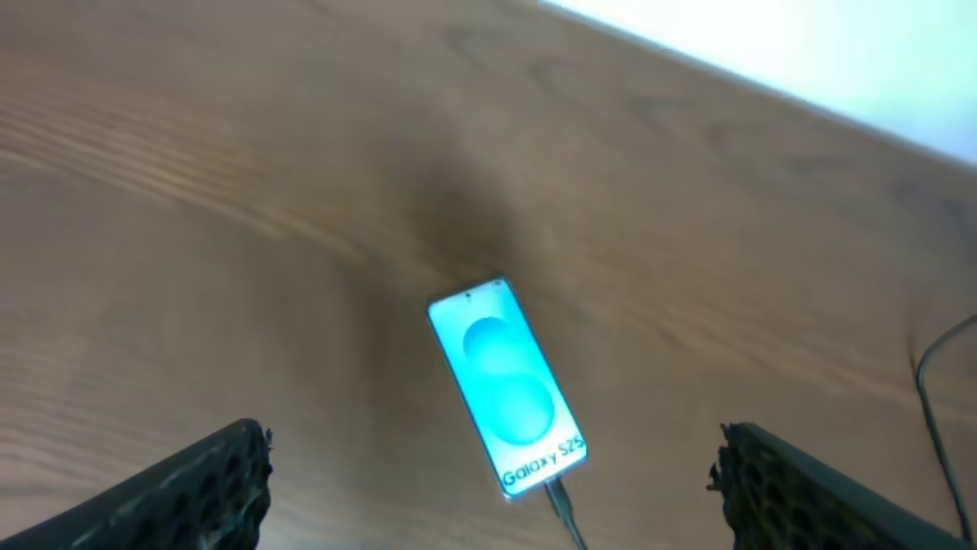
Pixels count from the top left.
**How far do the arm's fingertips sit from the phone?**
26.1 centimetres

